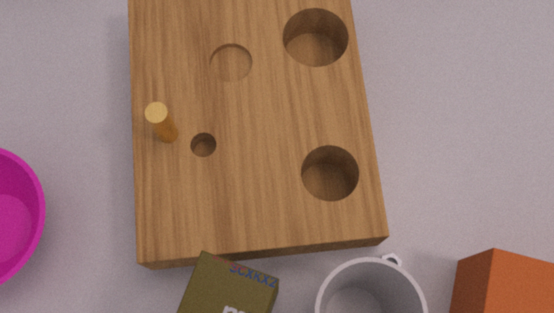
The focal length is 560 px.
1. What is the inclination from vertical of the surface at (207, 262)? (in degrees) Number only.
90
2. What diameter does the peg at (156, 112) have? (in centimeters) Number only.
1.6
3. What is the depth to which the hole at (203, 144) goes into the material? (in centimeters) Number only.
2.0
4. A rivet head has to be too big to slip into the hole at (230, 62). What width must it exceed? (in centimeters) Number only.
3.4
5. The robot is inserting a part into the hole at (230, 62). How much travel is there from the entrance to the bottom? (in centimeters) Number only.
0.7
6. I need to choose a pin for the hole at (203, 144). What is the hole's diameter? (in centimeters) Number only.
2.0
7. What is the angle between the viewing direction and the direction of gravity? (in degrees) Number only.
17
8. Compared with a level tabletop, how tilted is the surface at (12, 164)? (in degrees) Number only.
65
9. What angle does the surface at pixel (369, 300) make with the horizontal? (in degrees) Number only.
0
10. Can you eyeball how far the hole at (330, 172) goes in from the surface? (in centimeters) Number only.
5.1
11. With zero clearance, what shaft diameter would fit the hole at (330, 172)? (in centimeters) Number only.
4.4
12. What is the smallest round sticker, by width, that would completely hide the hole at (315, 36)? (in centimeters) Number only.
5.4
